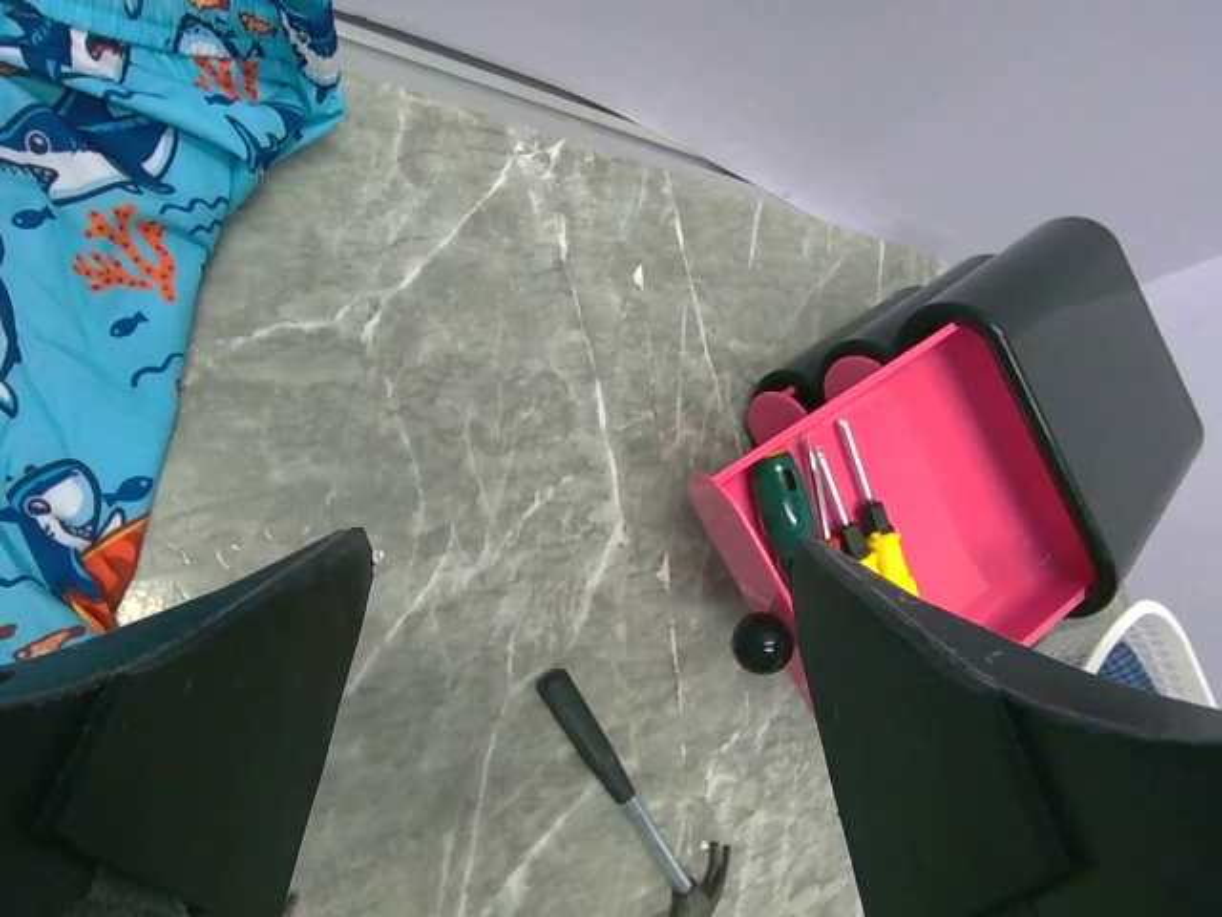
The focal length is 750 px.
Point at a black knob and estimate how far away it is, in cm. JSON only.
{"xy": [760, 640], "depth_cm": 35.9}
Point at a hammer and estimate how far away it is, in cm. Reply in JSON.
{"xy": [562, 702], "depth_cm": 39.9}
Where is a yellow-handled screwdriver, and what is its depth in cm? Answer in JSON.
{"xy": [881, 533], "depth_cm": 39.6}
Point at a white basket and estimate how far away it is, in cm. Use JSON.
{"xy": [1142, 640], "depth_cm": 64.2}
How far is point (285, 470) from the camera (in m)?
0.357
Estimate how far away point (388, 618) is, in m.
0.369
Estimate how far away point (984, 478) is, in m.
0.430
